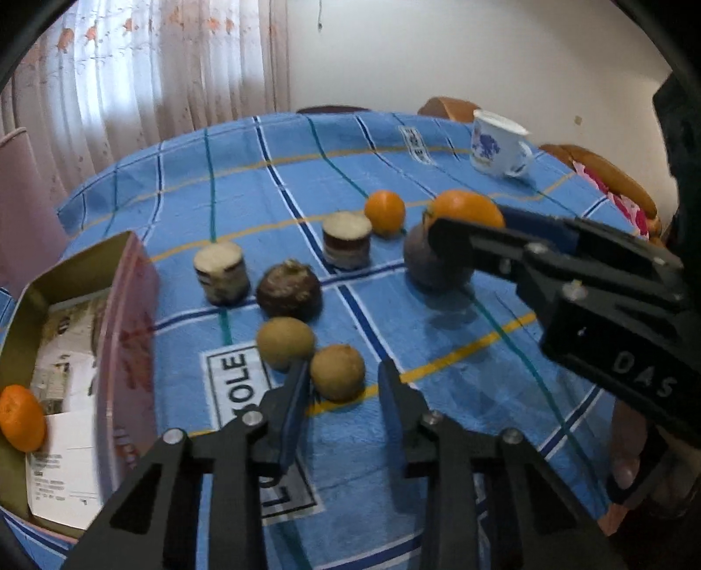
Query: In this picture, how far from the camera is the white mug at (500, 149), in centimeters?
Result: 31.8 centimeters
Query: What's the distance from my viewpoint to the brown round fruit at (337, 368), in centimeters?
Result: 10.9 centimeters
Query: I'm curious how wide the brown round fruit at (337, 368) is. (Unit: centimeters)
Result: 2.4 centimeters
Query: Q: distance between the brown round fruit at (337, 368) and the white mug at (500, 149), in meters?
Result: 0.419 meters
